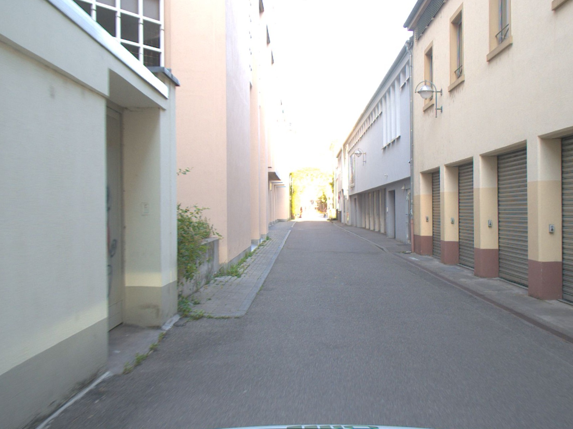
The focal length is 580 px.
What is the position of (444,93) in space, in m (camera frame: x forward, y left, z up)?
(17.14, -4.73, 3.45)

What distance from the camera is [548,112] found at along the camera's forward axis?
10.1 metres

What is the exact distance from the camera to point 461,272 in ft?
47.8

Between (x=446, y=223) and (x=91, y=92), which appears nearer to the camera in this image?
(x=91, y=92)

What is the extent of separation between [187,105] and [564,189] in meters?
7.94

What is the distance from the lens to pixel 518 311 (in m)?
9.23

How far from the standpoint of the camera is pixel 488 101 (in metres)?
13.2

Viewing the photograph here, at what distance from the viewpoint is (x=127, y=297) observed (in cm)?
736

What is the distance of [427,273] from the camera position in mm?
14611

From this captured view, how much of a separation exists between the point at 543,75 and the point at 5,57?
30.7 ft

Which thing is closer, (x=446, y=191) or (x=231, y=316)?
(x=231, y=316)

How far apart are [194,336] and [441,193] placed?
40.3 ft

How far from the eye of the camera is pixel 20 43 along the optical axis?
3653mm

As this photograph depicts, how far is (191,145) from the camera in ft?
43.1

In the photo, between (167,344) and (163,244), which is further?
(163,244)

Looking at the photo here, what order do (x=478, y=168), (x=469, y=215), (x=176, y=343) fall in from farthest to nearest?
(x=469, y=215) → (x=478, y=168) → (x=176, y=343)

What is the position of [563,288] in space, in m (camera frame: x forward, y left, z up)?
(10.38, -5.03, -1.29)

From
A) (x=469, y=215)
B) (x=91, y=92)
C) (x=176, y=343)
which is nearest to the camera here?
(x=91, y=92)

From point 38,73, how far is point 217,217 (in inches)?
365

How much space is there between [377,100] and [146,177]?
26019 mm

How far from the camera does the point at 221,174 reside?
13.2 metres

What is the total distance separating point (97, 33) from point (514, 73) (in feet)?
30.3

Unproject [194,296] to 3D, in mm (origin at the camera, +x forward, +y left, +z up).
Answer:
(9430, 1492, -1269)
